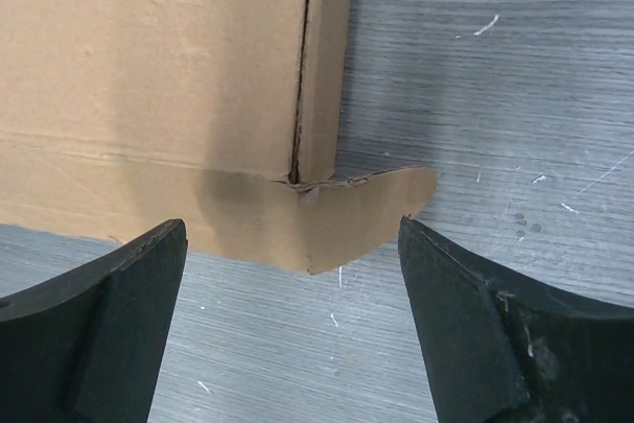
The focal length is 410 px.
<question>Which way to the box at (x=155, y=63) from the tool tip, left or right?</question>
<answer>Left</answer>
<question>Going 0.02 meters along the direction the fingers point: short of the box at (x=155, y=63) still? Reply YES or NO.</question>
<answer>YES</answer>
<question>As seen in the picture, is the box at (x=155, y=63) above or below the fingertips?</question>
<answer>Above</answer>
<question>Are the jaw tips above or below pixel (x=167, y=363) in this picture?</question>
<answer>Above</answer>
